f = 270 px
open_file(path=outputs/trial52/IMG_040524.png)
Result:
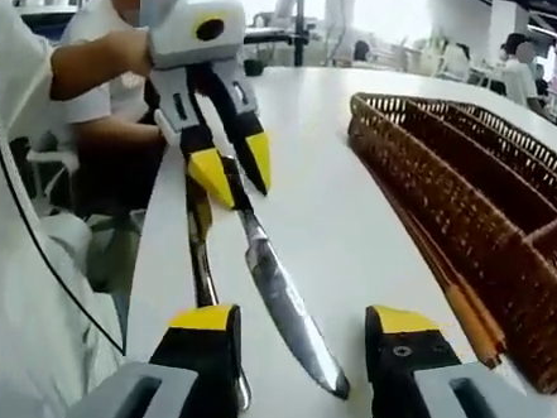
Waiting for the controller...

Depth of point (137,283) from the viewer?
approximately 14.4 cm

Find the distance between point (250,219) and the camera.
approximately 19.4 cm

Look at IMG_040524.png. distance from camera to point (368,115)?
approximately 25.0 cm

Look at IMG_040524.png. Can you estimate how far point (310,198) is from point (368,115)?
approximately 11.4 cm

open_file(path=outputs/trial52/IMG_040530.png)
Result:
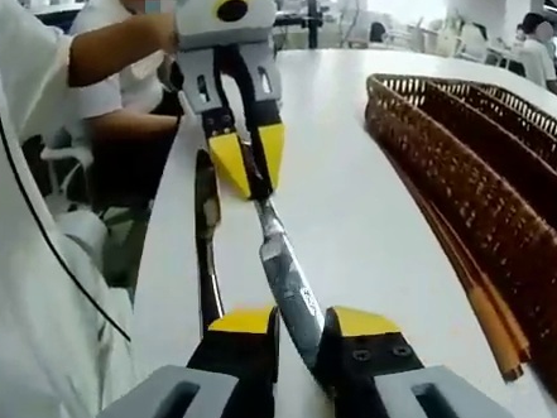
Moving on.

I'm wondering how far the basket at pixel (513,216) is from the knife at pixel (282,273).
approximately 13.1 cm

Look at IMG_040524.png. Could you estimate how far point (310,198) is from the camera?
approximately 21.3 cm

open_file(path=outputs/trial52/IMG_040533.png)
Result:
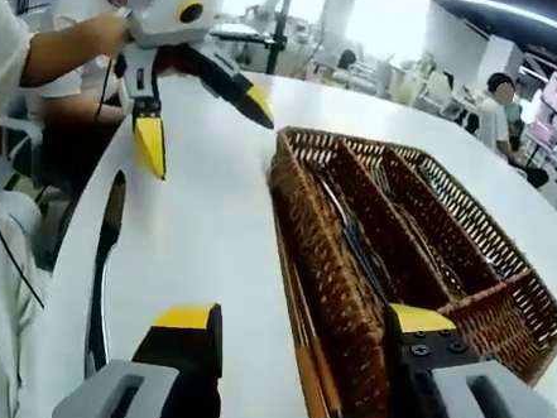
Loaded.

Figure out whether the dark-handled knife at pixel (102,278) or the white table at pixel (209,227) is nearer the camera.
the dark-handled knife

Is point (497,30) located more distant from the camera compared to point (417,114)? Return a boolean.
true

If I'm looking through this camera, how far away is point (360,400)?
approximately 12.1 cm

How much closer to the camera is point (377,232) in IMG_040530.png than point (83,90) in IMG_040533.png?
41.2 cm

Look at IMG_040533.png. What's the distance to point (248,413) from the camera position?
approximately 12.4 cm

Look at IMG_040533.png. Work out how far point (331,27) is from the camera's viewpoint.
approximately 334.8 cm

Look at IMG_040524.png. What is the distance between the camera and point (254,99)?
approximately 21.4 cm

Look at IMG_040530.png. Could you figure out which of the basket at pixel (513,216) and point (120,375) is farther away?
point (120,375)

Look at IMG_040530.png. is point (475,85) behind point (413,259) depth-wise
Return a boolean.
true

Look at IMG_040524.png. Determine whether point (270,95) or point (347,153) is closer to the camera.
point (347,153)

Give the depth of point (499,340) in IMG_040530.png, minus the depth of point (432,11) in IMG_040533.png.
-311.3 cm

